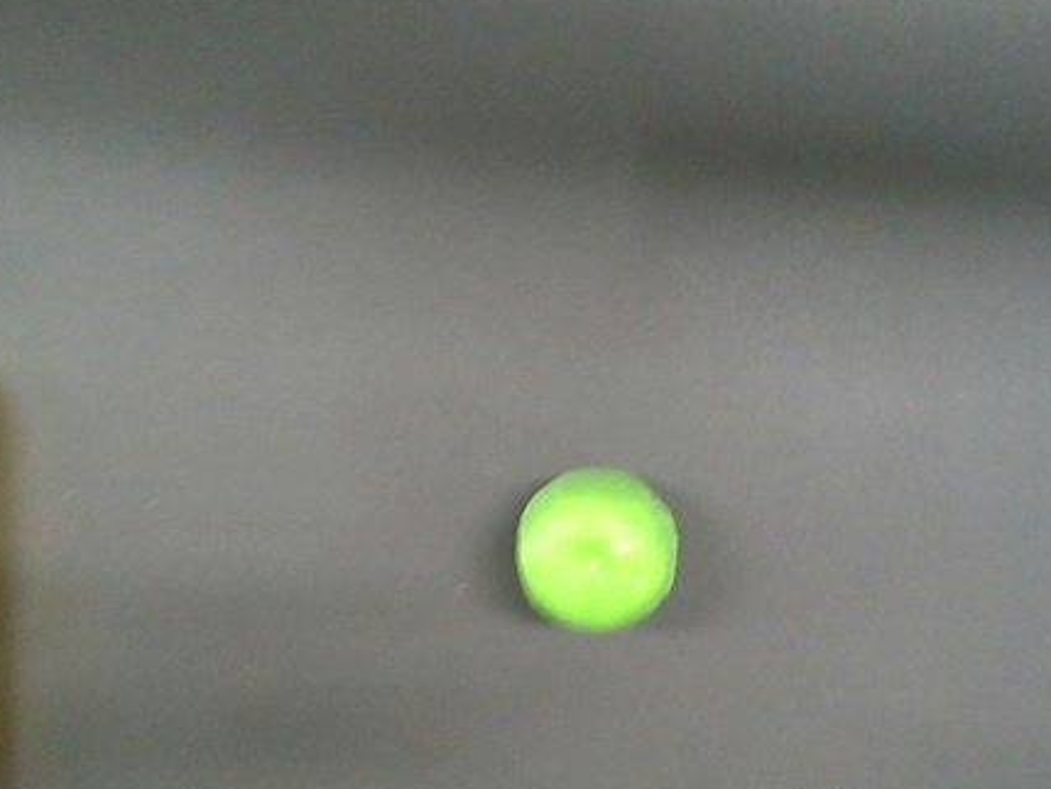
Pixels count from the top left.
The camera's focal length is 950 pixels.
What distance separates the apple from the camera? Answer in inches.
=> That's 16.1 inches.
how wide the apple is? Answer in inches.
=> Just about 2.9 inches.
